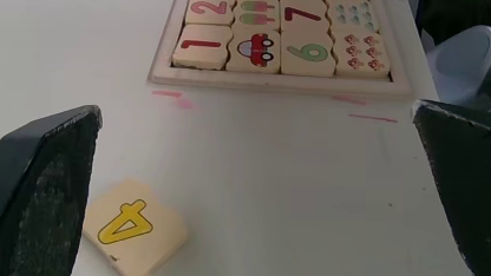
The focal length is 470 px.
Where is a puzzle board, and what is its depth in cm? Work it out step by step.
Location: (289, 17)
Opposite edges: (174, 3), (386, 14)
Size in the image = √((386 - 174)² + (14 - 3)²) = 212 px
True size ≈ 12.9 cm
Distance = focal length · true size / size in the image = 470 · 12.9 / 212 = 28.6 cm
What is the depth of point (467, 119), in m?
0.083
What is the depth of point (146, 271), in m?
0.159
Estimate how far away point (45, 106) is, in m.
0.225
